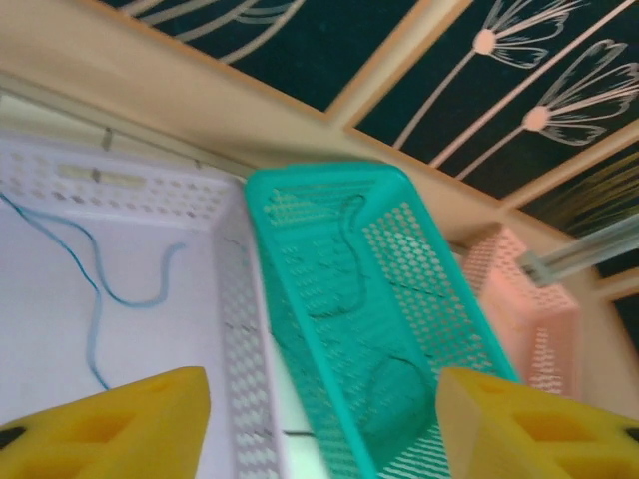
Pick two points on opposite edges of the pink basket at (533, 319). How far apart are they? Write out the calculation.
Real size ≈ 26.7 cm
Opposite edges: (486, 237), (578, 389)
Size in pixels = √((578 − 486)² + (389 − 237)²) = 178 px
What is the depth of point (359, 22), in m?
0.384
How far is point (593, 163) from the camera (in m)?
0.577
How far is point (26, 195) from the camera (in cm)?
33.4
